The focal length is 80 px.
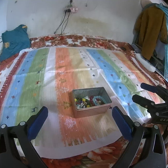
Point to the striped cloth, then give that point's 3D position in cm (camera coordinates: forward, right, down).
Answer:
(65,64), at (51.8, -12.3, -13.1)

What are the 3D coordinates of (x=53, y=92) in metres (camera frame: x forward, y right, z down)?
(0.339, -0.138, 0.038)

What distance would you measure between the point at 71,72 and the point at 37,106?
280 millimetres

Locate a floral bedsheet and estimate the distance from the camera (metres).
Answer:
(91, 41), 0.927 metres

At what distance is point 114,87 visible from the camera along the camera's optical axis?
0.44m

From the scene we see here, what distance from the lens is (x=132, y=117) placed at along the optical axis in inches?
12.17

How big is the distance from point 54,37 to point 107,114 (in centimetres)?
104.6

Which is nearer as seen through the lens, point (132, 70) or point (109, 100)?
point (109, 100)

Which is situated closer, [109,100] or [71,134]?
[71,134]

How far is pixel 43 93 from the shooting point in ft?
1.06

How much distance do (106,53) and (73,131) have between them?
83.1cm

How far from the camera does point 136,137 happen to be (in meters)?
0.05

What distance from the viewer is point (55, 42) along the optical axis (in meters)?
0.79

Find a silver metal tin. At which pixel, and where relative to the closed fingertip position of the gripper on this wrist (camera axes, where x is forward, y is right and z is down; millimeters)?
(91, 112), offset (146, 35, 68)

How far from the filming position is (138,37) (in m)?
0.99

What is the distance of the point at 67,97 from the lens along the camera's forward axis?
1.115 ft

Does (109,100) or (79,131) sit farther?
(109,100)

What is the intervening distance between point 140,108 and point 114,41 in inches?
44.11

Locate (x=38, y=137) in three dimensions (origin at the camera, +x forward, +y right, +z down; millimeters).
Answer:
(183, -144, 175)

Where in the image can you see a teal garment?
(14,41)

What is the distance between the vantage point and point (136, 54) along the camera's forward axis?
3.109ft
